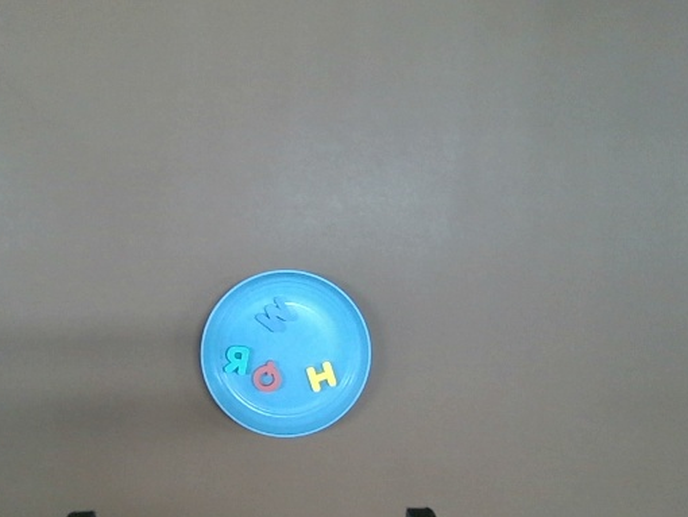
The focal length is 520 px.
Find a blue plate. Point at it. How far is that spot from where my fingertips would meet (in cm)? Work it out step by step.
Where the fingertips would meet: pixel (253, 516), depth ≈ 16.4 cm
Blue plate: pixel (298, 412), depth ≈ 62.5 cm
Ahead = object depth - fingertip depth = 62.5 - 16.4 = 46.1 cm
Right of the fingertips ≈ 2.4 cm
Down from the fingertips ≈ 4.3 cm
Distance = √(ahead² + right² + down²) = √(46.1² + 2.4² + 4.3²) = 46.4 cm
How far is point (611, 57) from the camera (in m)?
0.585
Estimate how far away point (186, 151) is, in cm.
59.4
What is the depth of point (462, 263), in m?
0.616
